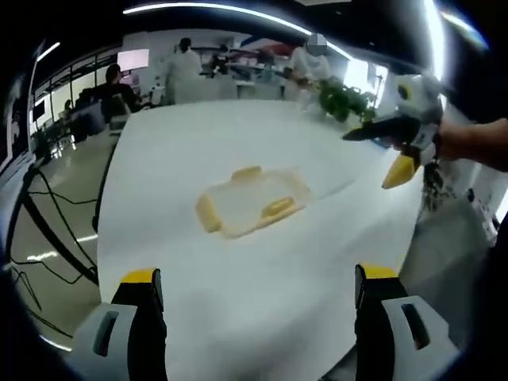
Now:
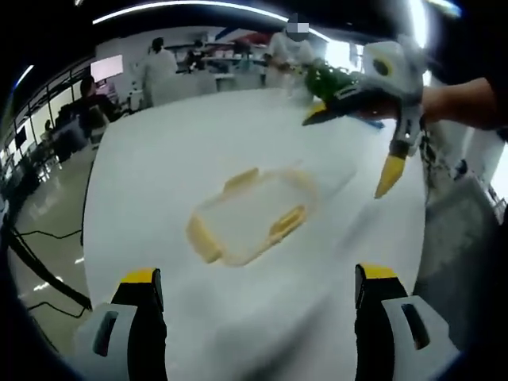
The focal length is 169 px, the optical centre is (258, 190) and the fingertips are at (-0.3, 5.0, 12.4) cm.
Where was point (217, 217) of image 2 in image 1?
[222, 198]
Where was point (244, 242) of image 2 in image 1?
[241, 220]
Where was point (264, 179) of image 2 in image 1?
[266, 177]
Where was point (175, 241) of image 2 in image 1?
[183, 215]
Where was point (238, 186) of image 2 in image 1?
[243, 178]
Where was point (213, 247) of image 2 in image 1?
[214, 219]
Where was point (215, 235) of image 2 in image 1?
[218, 211]
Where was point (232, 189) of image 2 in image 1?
[238, 179]
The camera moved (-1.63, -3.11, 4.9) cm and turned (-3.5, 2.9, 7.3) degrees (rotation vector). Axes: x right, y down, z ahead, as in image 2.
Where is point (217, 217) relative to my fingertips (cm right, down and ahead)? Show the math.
Same point in image 1: (222, 198)
Lens distortion: small
With the camera's turn undone = (222, 198) rotated by (3.5, -2.9, -7.3) degrees = (214, 193)
Shift in y = 193 − 217 = -24 px
Pixels from centre = 193 − 190 = 3 px
Depth = (focal length × move down − pixels from centre × move ahead) ÷ shift = (169 × (-3.11) − 3 × 4.9) ÷ (-24) = (-525.59 − 14.7) ÷ (-24) = -540.29 ÷ (-24) = 22.5 cm
Right of the camera ≈ -5.7 cm
Down from the camera ≈ 3.6 cm
From the fingertips = (right, down, depth) − fingertips = (-5.7, 3.6, 22.5) − (-0.3, 5.0, 12.4) = (-5.4, -1.4, 10.1) cm
Between the fingers? no
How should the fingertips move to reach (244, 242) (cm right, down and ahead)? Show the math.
Same point in image 1: (241, 220)
Lens distortion: small
With the camera's turn undone = (241, 220) rotated by (3.5, -2.9, -7.3) degrees = (236, 212)
Shift in y = 212 − 242 = -30 px
Pixels from centre = 212 − 190 = 22 px
Depth = (focal length × move down − pixels from centre × move ahead) ÷ shift = (169 × (-3.11) − 22 × 4.9) ÷ (-30) = (-525.59 − 107.8) ÷ (-30) = -633.39 ÷ (-30) = 21.1 cm
Right of the camera ≈ -1.8 cm
Down from the camera ≈ 6.7 cm
From the fingertips = (right, down, depth) − fingertips = (-1.8, 6.7, 21.1) − (-0.3, 5.0, 12.4) = (-1.5, 1.7, 8.7) cm
Between the fingers? no
